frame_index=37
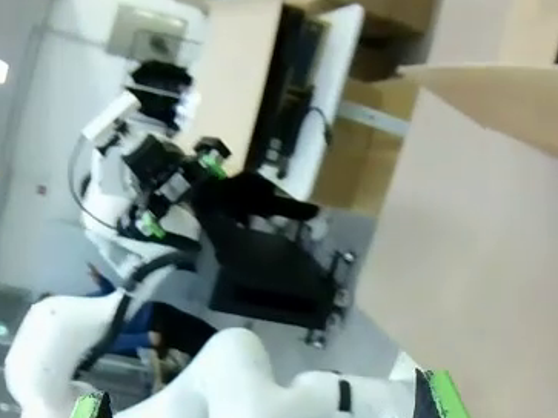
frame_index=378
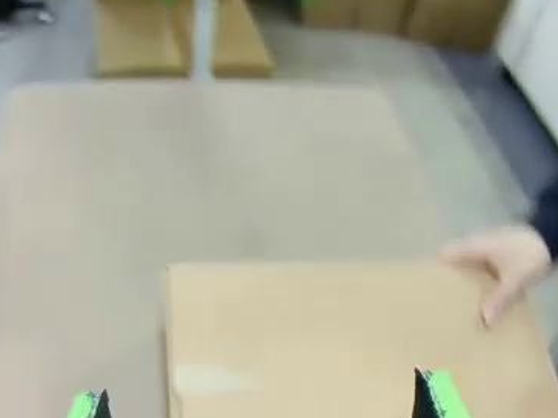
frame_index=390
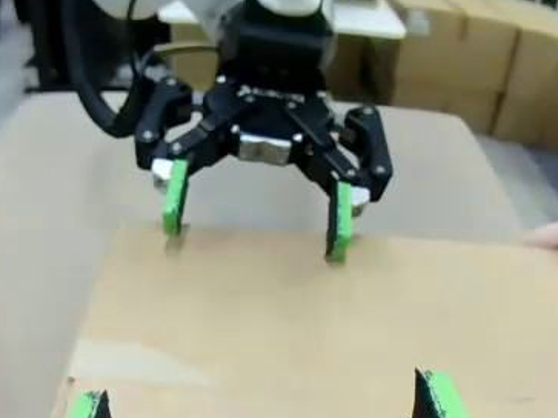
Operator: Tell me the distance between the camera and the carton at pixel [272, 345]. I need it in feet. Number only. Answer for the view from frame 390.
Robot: 0.8
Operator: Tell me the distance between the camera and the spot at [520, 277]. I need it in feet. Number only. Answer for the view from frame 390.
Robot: 1.0
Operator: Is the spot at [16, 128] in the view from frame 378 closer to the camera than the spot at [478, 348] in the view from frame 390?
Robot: Nope
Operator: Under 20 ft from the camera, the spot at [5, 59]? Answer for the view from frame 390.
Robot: Yep
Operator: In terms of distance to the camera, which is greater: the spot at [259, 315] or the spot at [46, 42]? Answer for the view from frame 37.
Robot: spot at [46, 42]
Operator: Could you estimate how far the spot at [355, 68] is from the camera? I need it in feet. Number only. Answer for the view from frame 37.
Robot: 9.8
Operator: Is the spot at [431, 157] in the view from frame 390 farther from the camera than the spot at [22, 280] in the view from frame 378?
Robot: Yep
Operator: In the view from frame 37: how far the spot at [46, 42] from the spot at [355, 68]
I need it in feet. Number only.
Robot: 11.3
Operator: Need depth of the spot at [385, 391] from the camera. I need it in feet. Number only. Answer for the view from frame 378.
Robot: 1.4
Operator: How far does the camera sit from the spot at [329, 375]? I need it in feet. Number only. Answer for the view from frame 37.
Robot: 2.8
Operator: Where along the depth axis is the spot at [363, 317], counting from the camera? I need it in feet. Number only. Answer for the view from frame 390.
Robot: 0.9
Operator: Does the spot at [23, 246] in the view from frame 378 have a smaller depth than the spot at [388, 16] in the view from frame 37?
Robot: Yep
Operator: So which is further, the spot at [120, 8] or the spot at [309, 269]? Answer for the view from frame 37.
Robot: spot at [120, 8]
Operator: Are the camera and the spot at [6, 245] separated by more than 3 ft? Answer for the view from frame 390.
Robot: Nope
